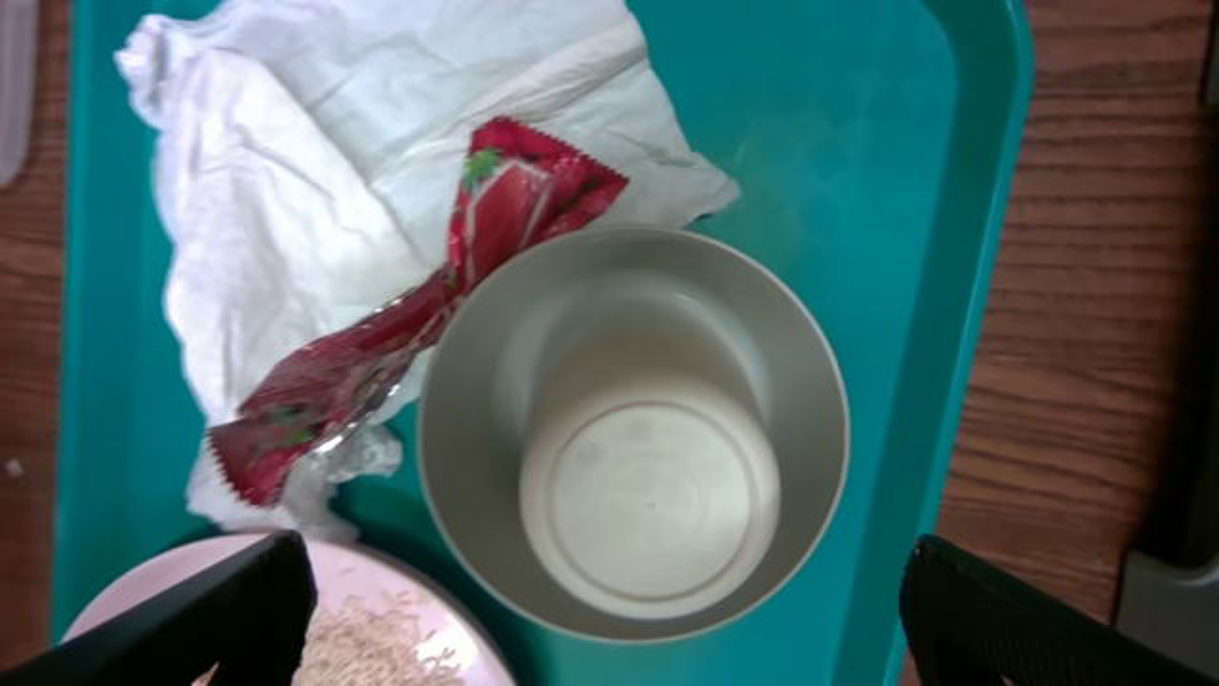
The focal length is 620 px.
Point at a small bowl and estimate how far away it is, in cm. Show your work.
Pixel: (633, 332)
Edges: (419, 434), (848, 434)
Span in pixels = 848 − 419 = 429 px
Actual span ≈ 12.0 cm
Depth = focal length × actual span / span in pixels = 620 × 12.0 / 429 = 17.3 cm
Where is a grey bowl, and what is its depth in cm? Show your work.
Pixel: (526, 305)
Edges: (419, 434), (848, 434)
Span in pixels = 848 − 419 = 429 px
Actual span ≈ 12.0 cm
Depth = focal length × actual span / span in pixels = 620 × 12.0 / 429 = 17.3 cm
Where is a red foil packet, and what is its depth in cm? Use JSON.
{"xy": [539, 189], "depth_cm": 19.6}
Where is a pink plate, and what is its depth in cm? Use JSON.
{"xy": [357, 574], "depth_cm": 22.6}
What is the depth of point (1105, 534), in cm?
22.0
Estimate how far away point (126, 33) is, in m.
0.205
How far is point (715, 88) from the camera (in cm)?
20.7
